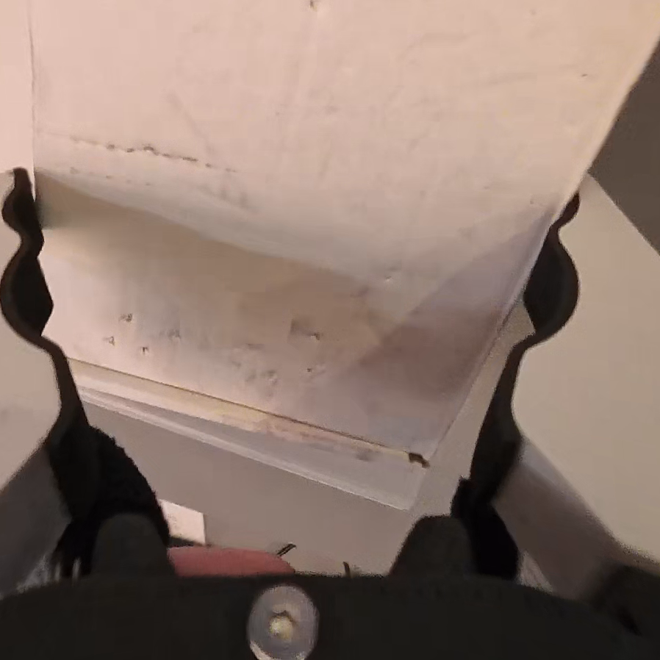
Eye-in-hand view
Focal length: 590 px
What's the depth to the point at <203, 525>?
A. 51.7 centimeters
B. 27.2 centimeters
A. 51.7 centimeters
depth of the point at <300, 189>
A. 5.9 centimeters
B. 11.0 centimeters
B. 11.0 centimeters
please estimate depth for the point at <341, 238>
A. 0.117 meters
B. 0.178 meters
A. 0.117 meters
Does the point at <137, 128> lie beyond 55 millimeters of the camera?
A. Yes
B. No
A. Yes
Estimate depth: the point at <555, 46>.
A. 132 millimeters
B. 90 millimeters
B. 90 millimeters
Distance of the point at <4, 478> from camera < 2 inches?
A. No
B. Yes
A. No
